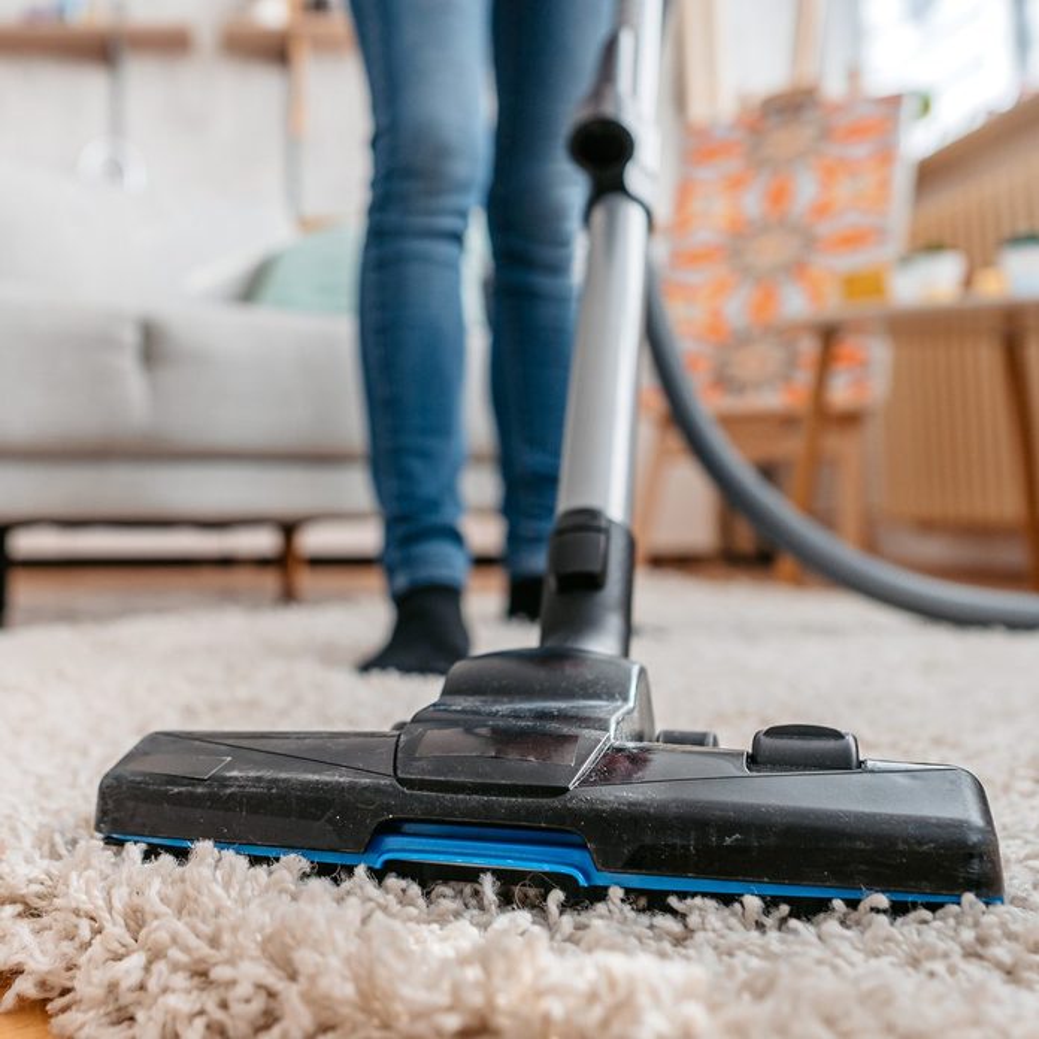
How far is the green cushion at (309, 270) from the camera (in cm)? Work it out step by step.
Endpoints: (241, 295), (356, 294)
Actual span ≈ 22.0 cm
Span in pixels = √((356 − 241)² + (295 − 294)²) = 115 px
Focal length ≈ 1070 px
Distance = focal length × actual span / span in pixels = 1070 × 22.0 / 115 = 204.7 cm
